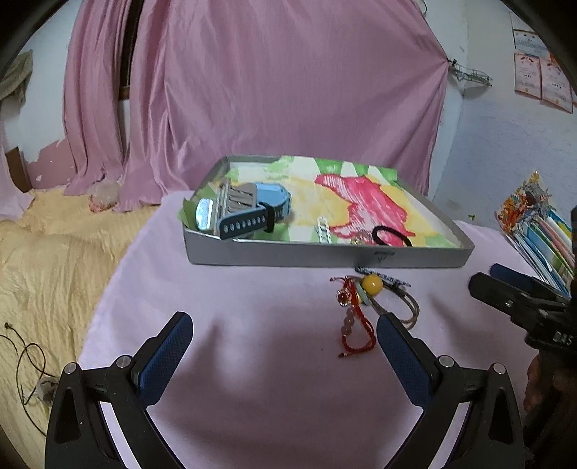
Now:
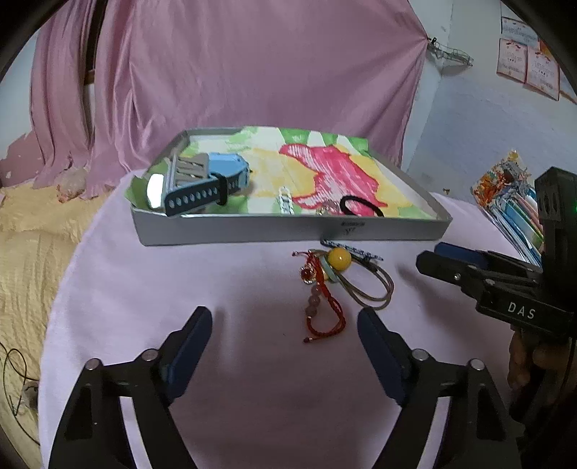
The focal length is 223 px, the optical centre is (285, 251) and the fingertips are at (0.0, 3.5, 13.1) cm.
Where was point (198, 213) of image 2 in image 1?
[248, 238]
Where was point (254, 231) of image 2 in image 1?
[296, 257]
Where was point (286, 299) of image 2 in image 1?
[323, 318]
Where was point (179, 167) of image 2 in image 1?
[231, 195]
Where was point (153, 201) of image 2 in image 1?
[201, 223]
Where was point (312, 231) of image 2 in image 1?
[347, 259]
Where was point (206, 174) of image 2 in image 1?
[255, 203]
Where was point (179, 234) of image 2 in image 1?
[228, 256]
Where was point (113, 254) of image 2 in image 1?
[160, 269]
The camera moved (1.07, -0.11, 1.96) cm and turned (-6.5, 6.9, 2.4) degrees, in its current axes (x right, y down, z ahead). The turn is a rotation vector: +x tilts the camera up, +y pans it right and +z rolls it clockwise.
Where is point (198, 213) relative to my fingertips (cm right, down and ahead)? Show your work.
Match in image 1: (248, 238)
Lens distortion: too large to triangulate
Depth by eye ≈ 15.6 cm
Right of the camera ≈ -6.5 cm
Down from the camera ≈ -2.9 cm
Offset = (right, down, depth) - fingertips = (-6.5, -2.9, 15.6) - (0.0, 3.5, 13.1) = (-6.5, -6.4, 2.5) cm
Between the fingers? no
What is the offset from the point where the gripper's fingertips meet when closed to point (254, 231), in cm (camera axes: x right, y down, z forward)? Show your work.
Match in image 1: (296, 257)
Lens distortion: small
Without the rotation = (296, 257) rotated by (6.5, -6.9, -2.4) degrees = (269, 232)
Parallax in x = 269 - 254 = 15 px
Pixels from centre = 269 - 285 = -16 px
Depth = (focal length · move right - pixels from centre · move ahead) / parallax = (223 · 1.07 - (-16) · 1.96) / 15 = (238.61 - (-31.36)) / 15 = 269.97 / 15 = 18.0 cm
Right of the camera = (x - centre x) · depth / focal length = (254 - 285) · 18.0 / 223 = -2.5 cm
Down from the camera = (y - centre y) · depth / focal length = (231 - 251) · 18.0 / 223 = -1.6 cm
Offset = (right, down, depth) - fingertips = (-2.5, -1.6, 18.0) - (0.0, 3.5, 13.1) = (-2.5, -5.1, 4.9) cm
Between the fingers? no
